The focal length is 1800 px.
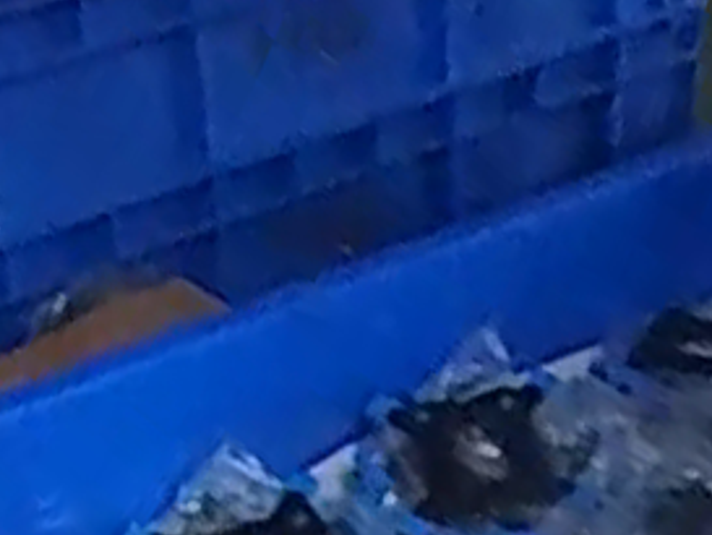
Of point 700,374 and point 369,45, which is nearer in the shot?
point 700,374

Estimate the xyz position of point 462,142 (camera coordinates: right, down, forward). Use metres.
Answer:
(0.076, -0.089, 1.279)

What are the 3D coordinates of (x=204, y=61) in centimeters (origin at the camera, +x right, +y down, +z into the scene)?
(-9.7, -13.2, 114.8)

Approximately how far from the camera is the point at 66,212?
1.111 m

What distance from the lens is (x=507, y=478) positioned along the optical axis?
0.791m

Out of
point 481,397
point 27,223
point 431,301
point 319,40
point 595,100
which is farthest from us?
point 595,100

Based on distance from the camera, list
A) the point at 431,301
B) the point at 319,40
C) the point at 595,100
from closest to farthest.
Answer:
the point at 431,301 < the point at 319,40 < the point at 595,100

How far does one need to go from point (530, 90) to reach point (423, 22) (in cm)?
10.6

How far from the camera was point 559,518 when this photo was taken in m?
0.772

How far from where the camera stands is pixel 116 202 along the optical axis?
3.701ft

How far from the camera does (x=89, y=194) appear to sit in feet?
3.649

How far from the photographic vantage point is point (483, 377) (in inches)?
32.99

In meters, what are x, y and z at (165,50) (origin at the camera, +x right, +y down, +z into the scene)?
(-0.120, -0.136, 1.128)

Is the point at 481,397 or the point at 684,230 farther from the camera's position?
the point at 684,230

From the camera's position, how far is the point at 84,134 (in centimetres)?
110.4

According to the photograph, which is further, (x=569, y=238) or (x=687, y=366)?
(x=569, y=238)

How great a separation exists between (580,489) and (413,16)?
1.744 ft

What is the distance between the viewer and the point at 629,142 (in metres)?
1.375

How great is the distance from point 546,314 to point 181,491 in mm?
235

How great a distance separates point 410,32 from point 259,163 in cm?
14.2

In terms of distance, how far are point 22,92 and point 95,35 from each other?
0.189ft

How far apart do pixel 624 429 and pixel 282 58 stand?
457 mm

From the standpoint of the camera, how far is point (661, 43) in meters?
1.356
